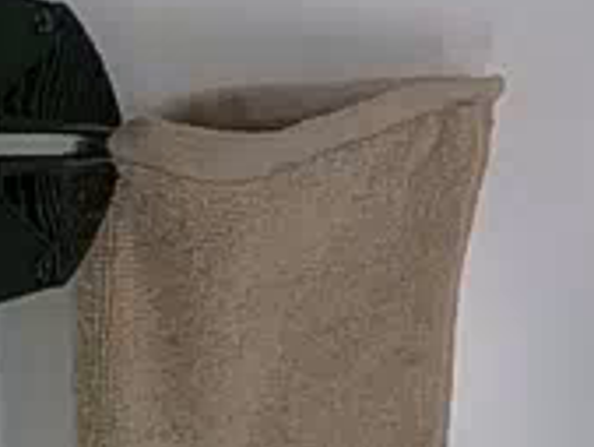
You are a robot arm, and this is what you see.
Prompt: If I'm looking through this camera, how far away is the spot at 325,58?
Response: approximately 27.7 cm

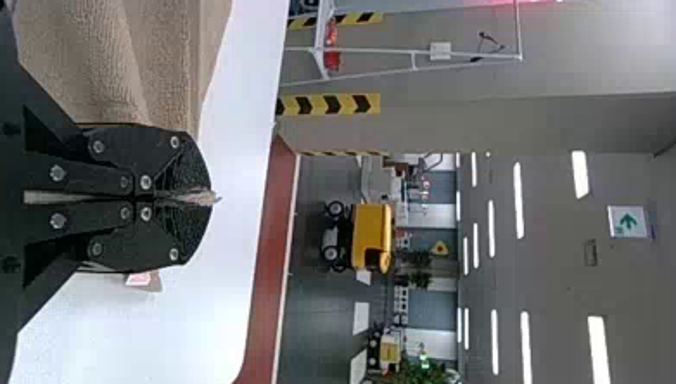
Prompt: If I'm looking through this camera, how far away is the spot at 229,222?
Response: approximately 50.4 cm

